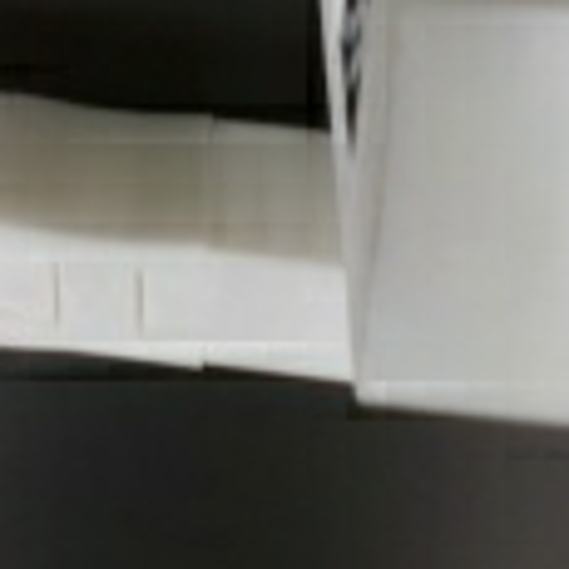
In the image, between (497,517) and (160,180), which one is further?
(497,517)

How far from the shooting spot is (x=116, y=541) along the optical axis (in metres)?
0.262

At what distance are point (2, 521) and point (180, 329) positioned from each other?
108 mm

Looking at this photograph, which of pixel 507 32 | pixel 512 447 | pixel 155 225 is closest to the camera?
pixel 507 32

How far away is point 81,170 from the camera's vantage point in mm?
187

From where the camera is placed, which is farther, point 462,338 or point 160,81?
point 160,81

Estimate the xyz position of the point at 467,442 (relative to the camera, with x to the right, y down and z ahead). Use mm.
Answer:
(55, 27, 246)

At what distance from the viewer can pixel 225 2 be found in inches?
7.42

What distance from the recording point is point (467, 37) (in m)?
0.078

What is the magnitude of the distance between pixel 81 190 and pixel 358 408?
0.097m

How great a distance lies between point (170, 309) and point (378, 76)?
0.106m

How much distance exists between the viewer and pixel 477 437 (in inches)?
9.63

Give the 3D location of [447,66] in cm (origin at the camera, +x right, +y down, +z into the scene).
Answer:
(1.6, -1.2, 7.9)

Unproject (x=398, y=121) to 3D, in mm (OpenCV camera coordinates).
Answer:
(11, -9, 81)

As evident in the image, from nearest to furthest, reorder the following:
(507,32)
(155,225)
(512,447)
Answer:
(507,32)
(155,225)
(512,447)

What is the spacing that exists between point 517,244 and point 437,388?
1.3cm

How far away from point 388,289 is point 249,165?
0.355ft

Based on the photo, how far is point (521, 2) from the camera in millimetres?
77

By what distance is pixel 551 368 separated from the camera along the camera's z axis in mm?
93

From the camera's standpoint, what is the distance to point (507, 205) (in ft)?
0.279

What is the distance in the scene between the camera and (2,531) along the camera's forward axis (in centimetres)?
25.9

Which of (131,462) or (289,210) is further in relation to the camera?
(131,462)
